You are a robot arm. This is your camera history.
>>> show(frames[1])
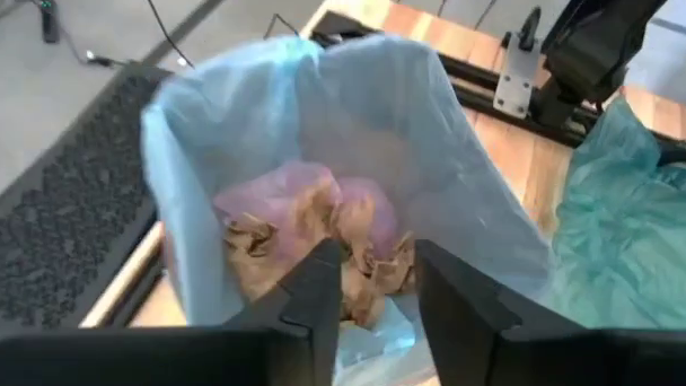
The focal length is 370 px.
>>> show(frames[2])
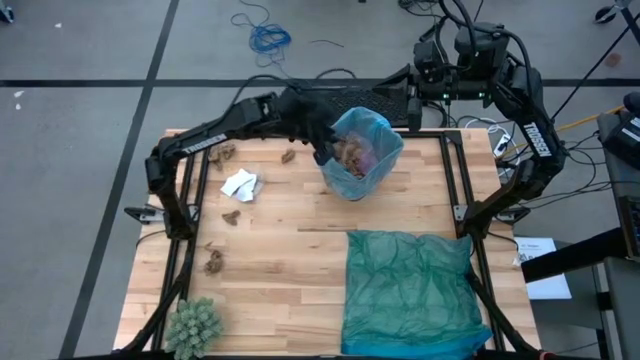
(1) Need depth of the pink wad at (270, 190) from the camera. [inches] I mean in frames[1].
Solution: 10.6
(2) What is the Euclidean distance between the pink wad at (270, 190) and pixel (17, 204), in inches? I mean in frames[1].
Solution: 24.2
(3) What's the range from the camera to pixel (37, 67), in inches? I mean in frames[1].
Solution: 59.9
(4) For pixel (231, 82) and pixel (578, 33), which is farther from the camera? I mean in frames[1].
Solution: pixel (578, 33)
